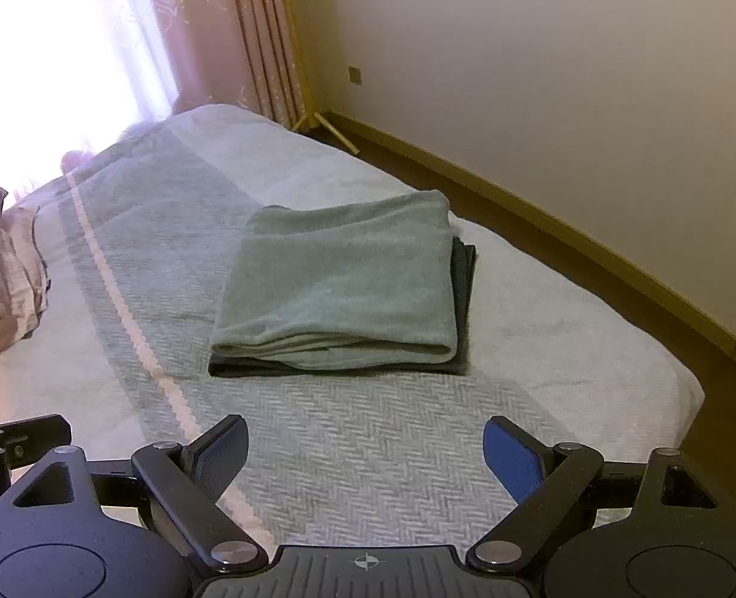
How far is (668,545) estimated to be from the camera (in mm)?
49

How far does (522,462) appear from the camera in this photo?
0.100 meters

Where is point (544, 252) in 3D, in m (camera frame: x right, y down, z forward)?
(0.616, -0.165, 1.485)

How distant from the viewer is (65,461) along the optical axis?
0.074 m

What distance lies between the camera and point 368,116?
2.005 meters

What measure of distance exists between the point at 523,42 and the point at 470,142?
1.614 ft

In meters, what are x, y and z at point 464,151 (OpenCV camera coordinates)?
(0.383, -0.581, 1.683)

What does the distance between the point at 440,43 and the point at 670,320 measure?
1.248m

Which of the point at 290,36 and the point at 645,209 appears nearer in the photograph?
the point at 645,209

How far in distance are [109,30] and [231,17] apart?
0.505 meters

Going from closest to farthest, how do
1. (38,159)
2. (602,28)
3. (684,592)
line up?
(684,592)
(602,28)
(38,159)

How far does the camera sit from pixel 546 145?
137.7cm

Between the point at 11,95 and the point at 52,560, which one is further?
the point at 11,95

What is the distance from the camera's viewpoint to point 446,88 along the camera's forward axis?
1.566m

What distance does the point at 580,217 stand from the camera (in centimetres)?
141.7

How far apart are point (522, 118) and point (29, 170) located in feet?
6.052

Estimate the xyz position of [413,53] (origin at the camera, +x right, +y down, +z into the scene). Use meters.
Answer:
(0.182, -0.963, 1.571)

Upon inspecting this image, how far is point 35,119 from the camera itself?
1.255 metres

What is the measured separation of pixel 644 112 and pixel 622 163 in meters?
0.190

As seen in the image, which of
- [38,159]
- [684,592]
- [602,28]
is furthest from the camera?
[38,159]

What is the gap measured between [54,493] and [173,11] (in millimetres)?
1866

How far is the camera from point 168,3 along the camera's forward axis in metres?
1.334

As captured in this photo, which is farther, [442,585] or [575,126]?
[575,126]
